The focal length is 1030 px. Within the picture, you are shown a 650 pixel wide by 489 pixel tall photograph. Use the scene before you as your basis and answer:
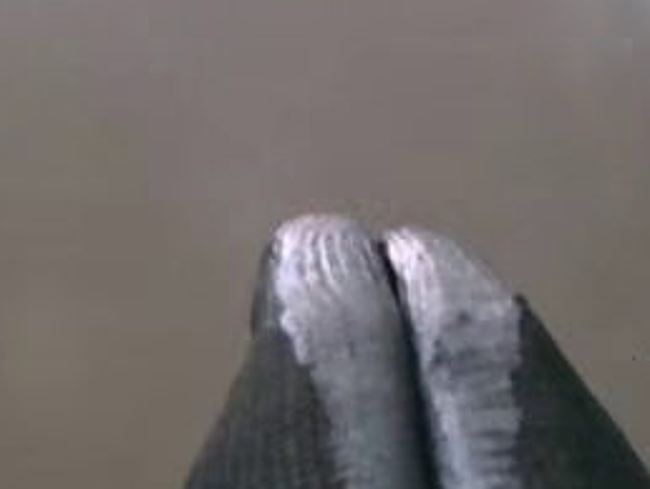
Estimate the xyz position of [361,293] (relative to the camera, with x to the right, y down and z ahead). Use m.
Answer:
(0.003, 0.004, 0.079)

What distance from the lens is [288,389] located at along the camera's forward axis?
7.1cm

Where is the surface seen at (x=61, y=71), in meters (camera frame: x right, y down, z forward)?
(-0.082, -0.054, 0.318)

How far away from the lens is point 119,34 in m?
0.320

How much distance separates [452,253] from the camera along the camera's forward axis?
0.084m

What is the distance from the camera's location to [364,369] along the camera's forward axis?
0.235 ft

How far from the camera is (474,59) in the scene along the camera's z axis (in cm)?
36.4

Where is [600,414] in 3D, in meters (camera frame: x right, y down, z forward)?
(0.019, 0.012, 0.072)

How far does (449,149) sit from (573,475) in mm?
310

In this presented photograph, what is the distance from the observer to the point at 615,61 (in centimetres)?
38.5

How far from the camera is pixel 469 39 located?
1.183 ft

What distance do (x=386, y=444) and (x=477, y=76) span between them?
312 millimetres

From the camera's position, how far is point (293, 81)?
0.343 meters

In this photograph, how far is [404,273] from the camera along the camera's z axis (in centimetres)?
8.3
